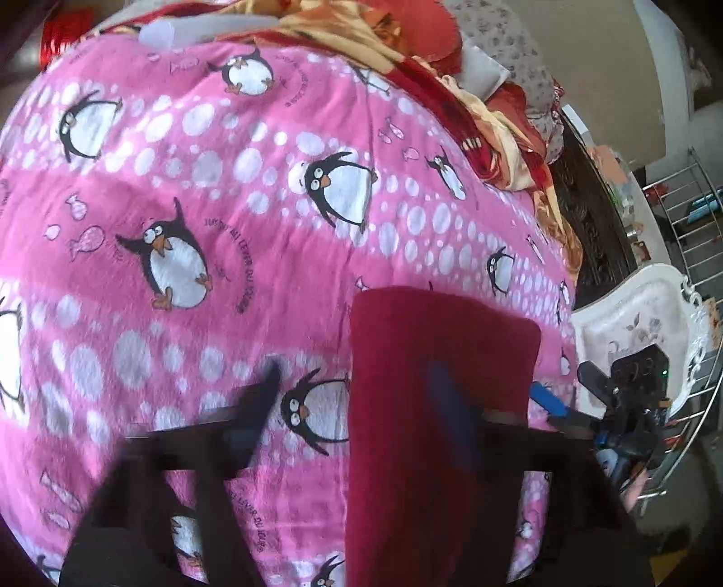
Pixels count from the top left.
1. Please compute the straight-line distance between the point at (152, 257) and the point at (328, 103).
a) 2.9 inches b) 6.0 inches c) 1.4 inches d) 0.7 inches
b
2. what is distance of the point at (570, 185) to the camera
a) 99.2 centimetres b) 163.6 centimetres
a
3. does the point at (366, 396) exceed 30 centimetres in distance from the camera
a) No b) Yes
a
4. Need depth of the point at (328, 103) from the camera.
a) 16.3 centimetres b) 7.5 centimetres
a
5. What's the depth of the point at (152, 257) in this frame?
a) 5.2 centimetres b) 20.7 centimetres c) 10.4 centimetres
c
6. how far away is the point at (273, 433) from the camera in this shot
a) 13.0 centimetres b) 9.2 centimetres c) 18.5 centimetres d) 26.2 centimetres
a
